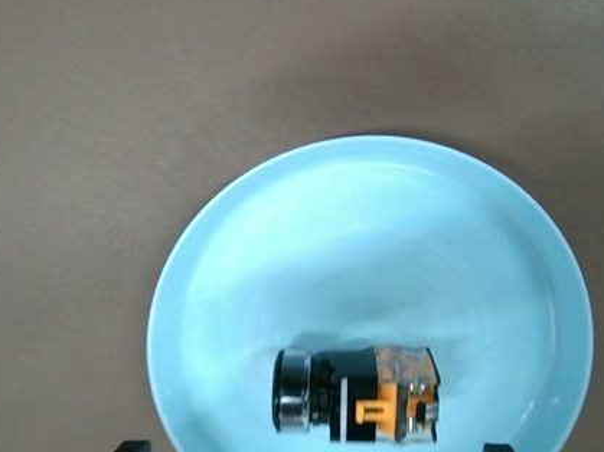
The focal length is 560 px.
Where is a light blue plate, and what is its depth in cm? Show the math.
Position in the image: (361, 220)
Opposite edges: (147, 344), (593, 344)
Size in the image = 593 - 147 = 446 px
Physical size ≈ 18.5 cm
Distance = focal length * physical size / size in the image = 560 * 18.5 / 446 = 23.2 cm
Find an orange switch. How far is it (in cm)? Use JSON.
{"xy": [358, 396], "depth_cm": 21.8}
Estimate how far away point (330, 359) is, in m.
0.237
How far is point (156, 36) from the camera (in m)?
0.219
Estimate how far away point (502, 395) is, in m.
0.252
